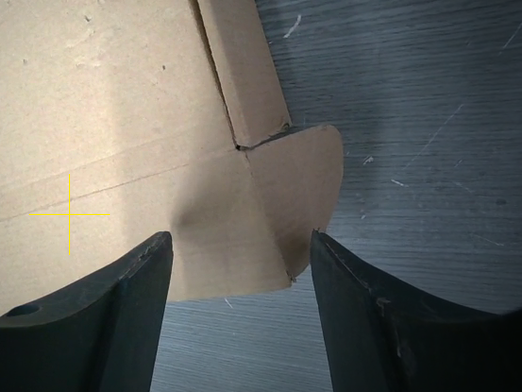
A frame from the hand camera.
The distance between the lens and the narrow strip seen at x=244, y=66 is 142mm.
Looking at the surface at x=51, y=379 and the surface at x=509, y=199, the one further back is the surface at x=509, y=199.
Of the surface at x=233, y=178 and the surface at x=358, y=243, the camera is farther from the surface at x=358, y=243.
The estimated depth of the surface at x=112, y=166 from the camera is 151mm.
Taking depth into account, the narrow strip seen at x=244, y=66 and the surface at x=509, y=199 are 129mm apart.
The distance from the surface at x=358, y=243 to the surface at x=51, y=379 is 160mm.
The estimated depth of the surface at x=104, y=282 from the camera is 90mm.
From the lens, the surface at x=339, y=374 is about 106mm away.
